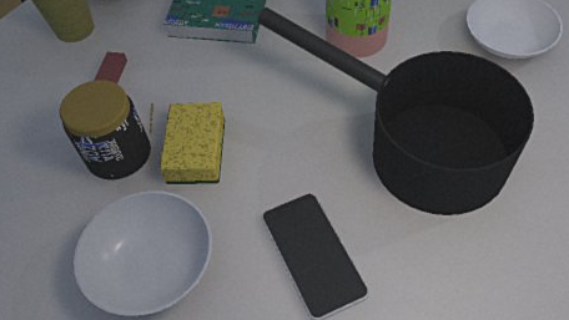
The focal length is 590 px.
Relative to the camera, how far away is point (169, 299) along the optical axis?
0.613m

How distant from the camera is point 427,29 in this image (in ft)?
2.756

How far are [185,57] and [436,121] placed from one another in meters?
0.359

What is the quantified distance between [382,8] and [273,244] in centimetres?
33.9

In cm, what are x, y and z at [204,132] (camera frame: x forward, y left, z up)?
(71.2, 9.7, 3.3)

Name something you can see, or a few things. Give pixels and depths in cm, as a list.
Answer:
- bowl (142,253): 65.9 cm

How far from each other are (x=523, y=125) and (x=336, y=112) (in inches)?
9.13

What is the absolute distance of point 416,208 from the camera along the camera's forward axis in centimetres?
67.1

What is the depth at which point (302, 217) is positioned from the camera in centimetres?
66.7

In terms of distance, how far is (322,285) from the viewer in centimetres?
61.8

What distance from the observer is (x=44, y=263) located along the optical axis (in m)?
0.664

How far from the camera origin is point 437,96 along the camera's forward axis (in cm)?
74.1

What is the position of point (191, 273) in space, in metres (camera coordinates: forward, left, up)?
(0.632, 0.100, -0.123)

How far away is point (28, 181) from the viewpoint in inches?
28.77
